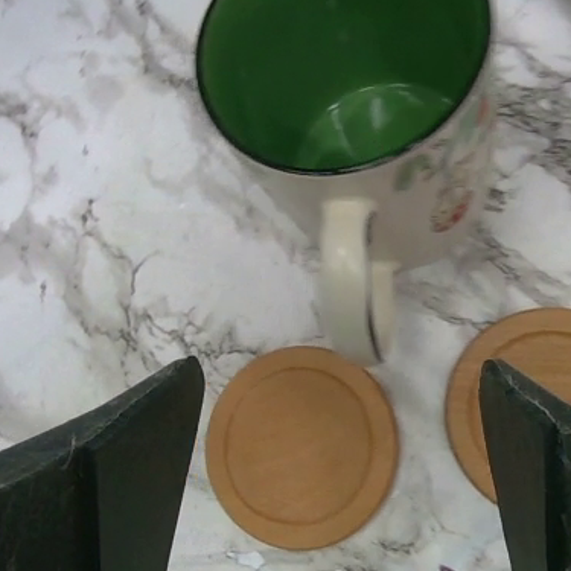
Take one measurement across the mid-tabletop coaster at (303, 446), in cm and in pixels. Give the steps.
Physical size ≈ 8.9 cm
Edge pixels: (221, 394), (381, 501)
Apparent size = √((381 − 221)² + (501 − 394)²) = 192 px
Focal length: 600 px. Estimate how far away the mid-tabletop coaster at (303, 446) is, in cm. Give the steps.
Distance from the camera = focal length × physical size / apparent size = 600 × 8.9 / 192 = 27.8 cm
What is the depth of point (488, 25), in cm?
18.1
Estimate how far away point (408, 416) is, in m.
0.269
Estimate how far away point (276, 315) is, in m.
0.294
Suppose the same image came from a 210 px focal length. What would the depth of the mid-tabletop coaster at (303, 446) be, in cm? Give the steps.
Distance from the camera = focal length × physical size / apparent size = 210 × 8.9 / 192 = 9.7 cm
